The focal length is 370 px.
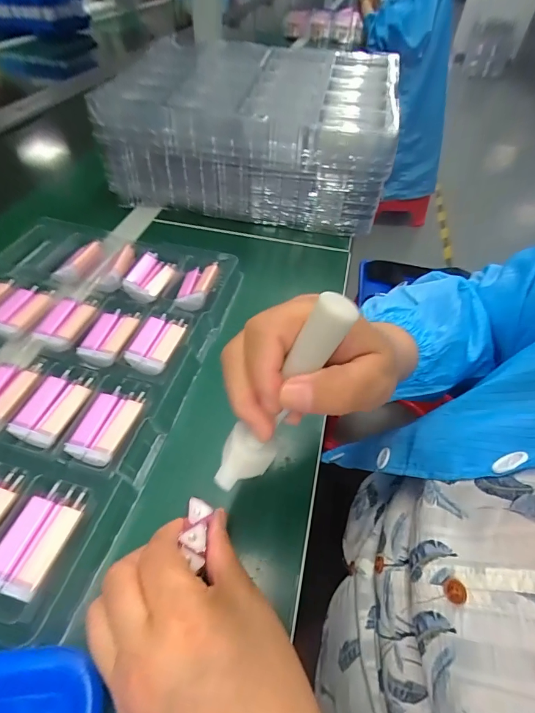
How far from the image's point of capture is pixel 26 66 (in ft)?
5.501

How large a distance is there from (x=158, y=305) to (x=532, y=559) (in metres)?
0.379

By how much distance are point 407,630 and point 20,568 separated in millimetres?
260

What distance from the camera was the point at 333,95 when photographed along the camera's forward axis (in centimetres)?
54.0

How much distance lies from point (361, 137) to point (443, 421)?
364mm

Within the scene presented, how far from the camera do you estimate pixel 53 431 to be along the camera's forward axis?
0.310m

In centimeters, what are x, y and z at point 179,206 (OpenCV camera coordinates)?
(-13.9, -23.7, 58.5)

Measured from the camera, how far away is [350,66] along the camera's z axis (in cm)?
60.4

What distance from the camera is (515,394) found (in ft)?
0.780

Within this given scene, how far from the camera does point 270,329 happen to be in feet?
0.567

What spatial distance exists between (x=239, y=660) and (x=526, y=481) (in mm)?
167

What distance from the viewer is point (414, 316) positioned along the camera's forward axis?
0.279 m

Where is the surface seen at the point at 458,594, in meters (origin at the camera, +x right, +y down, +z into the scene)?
(0.107, 0.133, 0.208)

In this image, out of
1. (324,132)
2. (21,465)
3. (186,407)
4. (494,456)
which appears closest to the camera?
(494,456)

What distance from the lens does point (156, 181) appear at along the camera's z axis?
0.560 m

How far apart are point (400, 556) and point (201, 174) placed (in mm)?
524

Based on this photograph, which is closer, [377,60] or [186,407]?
[186,407]

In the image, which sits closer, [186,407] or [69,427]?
[69,427]

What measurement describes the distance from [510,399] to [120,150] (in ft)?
1.874

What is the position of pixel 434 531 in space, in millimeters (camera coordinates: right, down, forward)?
(107, 112, 240)

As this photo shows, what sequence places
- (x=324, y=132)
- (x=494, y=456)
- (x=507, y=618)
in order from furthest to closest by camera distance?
1. (x=324, y=132)
2. (x=494, y=456)
3. (x=507, y=618)

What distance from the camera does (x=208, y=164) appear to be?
20.51 inches

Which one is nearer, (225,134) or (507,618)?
(507,618)
